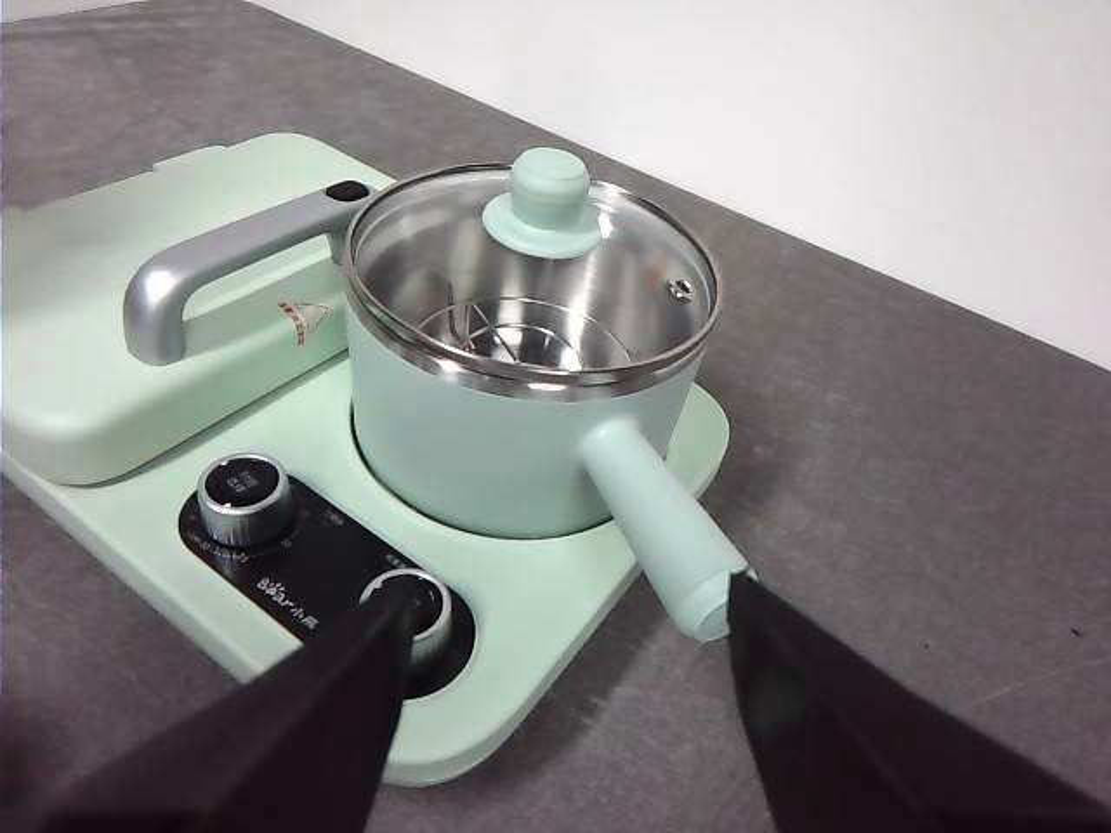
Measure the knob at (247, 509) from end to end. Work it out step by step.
Actual size ≈ 3.8 cm
Edges: (234, 455), (256, 544)
Size in the image = √((256 − 234)² + (544 − 455)²) = 92 px
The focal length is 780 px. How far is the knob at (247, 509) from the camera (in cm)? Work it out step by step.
Distance = focal length × actual size ÷ size in the image = 780 × 3.8 ÷ 92 = 32.2 cm
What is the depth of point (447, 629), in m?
0.284
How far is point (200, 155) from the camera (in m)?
0.472
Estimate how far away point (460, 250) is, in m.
0.367
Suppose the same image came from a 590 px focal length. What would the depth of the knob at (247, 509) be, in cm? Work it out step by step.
Distance = focal length × actual size ÷ size in the image = 590 × 3.8 ÷ 92 = 24.4 cm
